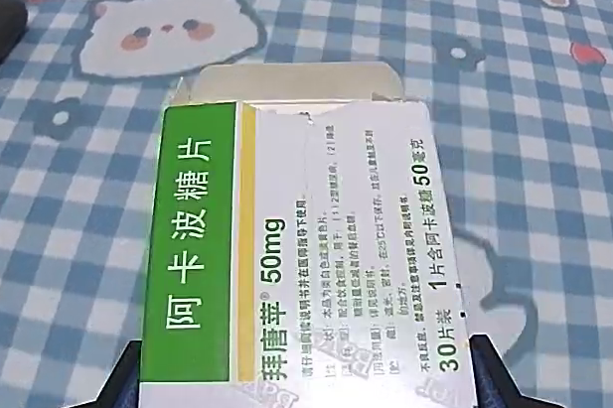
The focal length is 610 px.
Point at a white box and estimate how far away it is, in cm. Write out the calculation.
Location: (302, 311)
Opposite edges: (142, 315), (465, 315)
Apparent span = 465 − 142 = 323 px
Physical span ≈ 5.9 cm
Distance from the camera = focal length × physical span ÷ apparent span = 610 × 5.9 ÷ 323 = 11.1 cm
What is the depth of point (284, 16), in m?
0.34
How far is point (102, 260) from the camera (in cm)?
24.5
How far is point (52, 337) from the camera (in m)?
0.22
